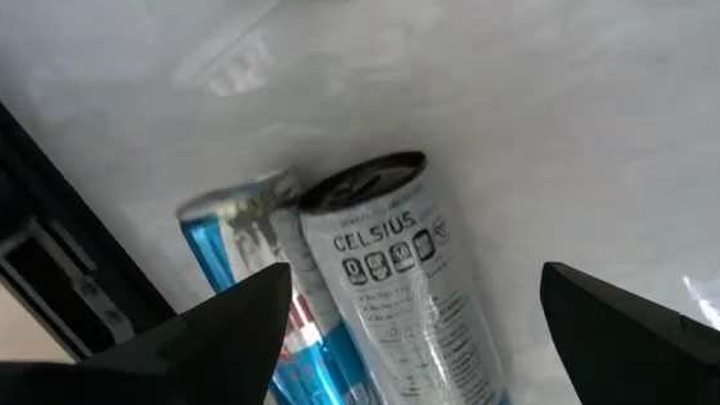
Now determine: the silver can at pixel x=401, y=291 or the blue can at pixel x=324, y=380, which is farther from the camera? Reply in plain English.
The blue can, I'd say.
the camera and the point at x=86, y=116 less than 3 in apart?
no
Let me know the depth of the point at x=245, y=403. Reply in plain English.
3.1 in from the camera.
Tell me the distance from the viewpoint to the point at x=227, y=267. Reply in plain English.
6.2 in, roughly.
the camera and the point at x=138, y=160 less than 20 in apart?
yes
